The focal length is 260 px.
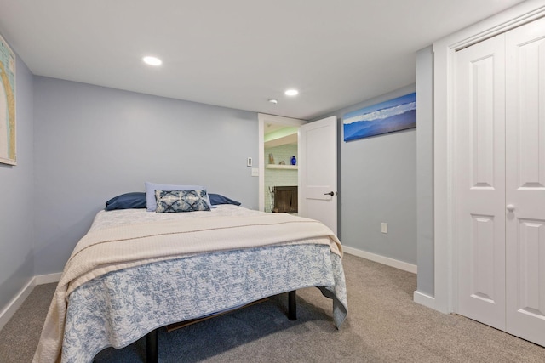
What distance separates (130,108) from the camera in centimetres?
305

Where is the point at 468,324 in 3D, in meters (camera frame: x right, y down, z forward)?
(1.37, 1.00, 1.79)

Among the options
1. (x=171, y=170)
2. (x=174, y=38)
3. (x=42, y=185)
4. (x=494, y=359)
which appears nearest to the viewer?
(x=494, y=359)

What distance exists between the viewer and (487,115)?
1.77 meters

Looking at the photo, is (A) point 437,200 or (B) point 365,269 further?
(B) point 365,269

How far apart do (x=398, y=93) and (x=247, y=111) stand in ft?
6.70

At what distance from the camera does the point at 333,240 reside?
6.03ft

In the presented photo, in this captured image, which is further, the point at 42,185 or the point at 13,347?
the point at 42,185

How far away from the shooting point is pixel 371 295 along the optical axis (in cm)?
229

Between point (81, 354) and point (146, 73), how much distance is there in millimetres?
2373

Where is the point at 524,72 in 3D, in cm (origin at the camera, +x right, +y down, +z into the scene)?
(158, -69, 162)

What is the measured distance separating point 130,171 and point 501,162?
3475 millimetres

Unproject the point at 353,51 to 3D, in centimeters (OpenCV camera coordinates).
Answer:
(68, -109, 215)

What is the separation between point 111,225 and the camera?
1714mm

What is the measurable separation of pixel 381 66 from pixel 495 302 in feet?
6.86

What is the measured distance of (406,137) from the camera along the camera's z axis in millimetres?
2953

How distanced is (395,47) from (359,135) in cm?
148

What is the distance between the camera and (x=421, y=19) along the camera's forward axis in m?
1.75

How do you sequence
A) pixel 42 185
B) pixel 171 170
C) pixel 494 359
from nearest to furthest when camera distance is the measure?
pixel 494 359 → pixel 42 185 → pixel 171 170

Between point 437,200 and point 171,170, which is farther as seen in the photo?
point 171,170

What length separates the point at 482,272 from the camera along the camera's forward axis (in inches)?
70.9

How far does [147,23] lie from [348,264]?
3.12 meters

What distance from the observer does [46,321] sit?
111 cm
